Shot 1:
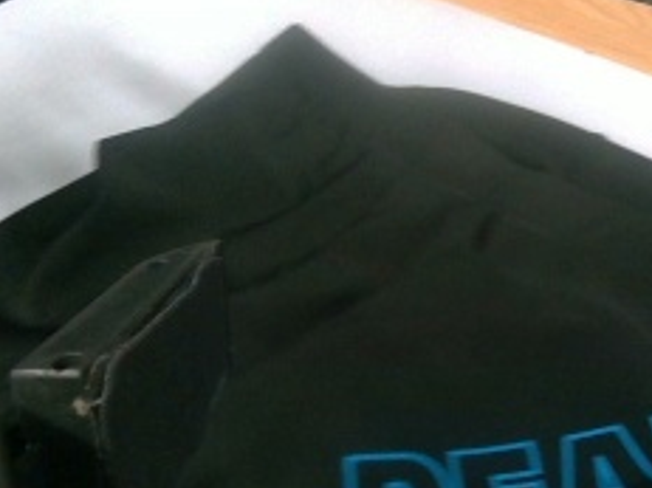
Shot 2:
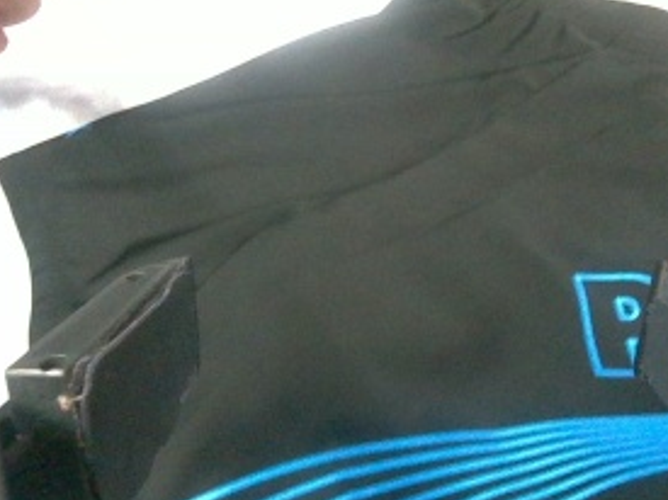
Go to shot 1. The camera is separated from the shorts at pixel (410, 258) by 25 cm.
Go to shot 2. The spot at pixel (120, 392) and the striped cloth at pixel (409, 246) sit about 15 cm from each other.
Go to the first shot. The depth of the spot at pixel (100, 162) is 33 cm.
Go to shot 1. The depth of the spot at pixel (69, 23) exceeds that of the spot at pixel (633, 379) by 27 cm.
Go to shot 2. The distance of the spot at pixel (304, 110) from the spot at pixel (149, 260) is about 11 cm.
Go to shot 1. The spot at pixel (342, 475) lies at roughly 20 cm from the camera.
